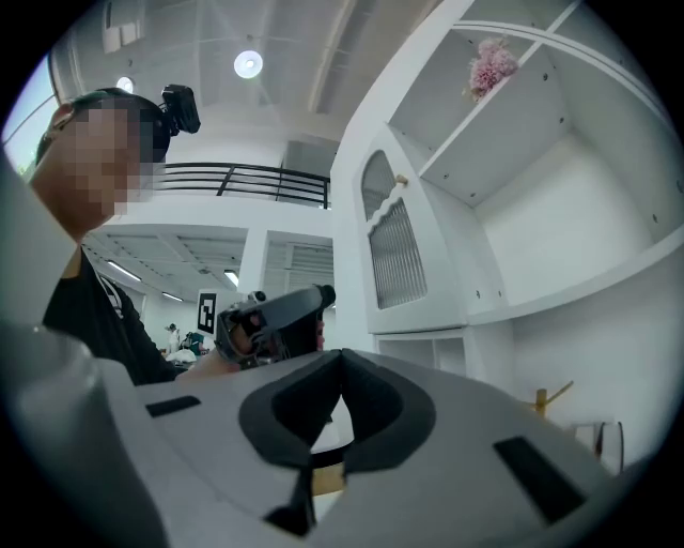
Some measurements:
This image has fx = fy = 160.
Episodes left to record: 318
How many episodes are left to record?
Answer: 318 episodes
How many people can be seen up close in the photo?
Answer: There is one person up close.
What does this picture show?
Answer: A fisheye view from a gripper shows a person in a black shirt with a head-mounted camera beside a white shelving cabinet in a bright, high-ceilinged room.
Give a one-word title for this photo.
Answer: Workshop
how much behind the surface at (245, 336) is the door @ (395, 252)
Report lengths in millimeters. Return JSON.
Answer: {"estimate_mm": 213}
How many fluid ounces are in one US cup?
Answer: 8 fluid ounces
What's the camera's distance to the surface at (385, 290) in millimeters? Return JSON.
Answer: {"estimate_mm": 410}
